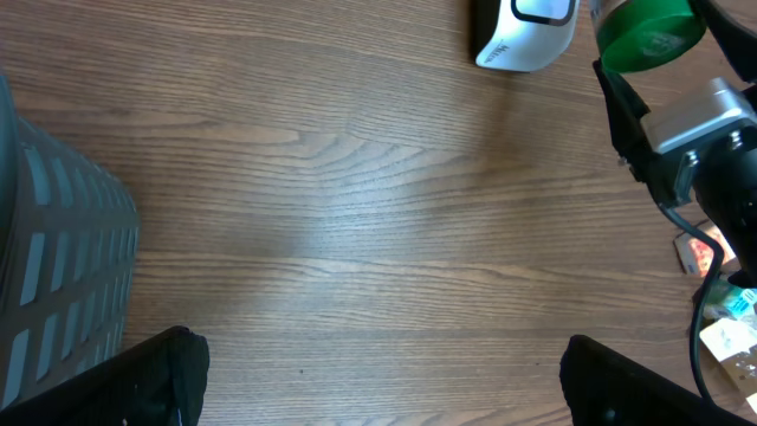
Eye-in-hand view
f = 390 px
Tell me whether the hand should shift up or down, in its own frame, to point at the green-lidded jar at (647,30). Up
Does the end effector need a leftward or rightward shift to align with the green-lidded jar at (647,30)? Right
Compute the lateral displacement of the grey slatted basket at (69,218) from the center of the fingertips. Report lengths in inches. Left 5.6 in
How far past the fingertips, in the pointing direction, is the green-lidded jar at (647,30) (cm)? 23.0 cm
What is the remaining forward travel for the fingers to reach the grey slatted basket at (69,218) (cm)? 8.5 cm
